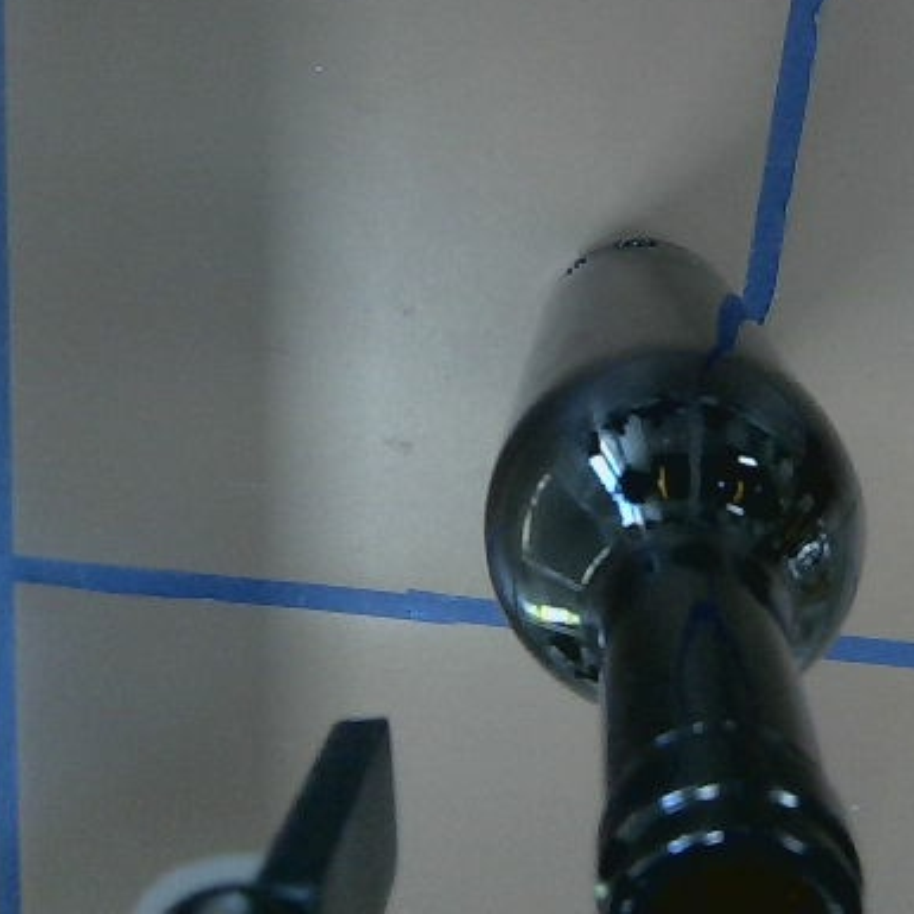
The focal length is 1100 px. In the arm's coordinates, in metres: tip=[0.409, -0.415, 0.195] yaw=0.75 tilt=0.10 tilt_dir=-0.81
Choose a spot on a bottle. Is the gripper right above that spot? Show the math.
Bottle: at (677, 490)
Going straight down, the gripper lands at: (635, 389)
Offset right in the image ≈ 0.003 m
Offset up in the image ≈ 0.028 m (as if seen from straight overhead; perspective puts the point's pixel below the landing spot)
Image right, in the arm's axes = (cos(yaw), sin(yaw)) = (cos(0.75), sin(0.75)) = (0.732, 0.682)
Image up, in the arm's axes = (-sin(yaw), cos(yaw)) = (-0.682, 0.732)
Move = offset right × image right + offset up × image up = 0.003 × (0.732, 0.682) + 0.028 × (-0.682, 0.732) = (-0.017, 0.023) m
Goal = tip + move = (0.409, -0.415) + (-0.017, 0.023) = (0.392, -0.392) m
Distance to move = √((-0.017)² + 0.023²) = 0.029 m
Lined up (within 0.02 m)? 0.029 ≥ 0.02, so no
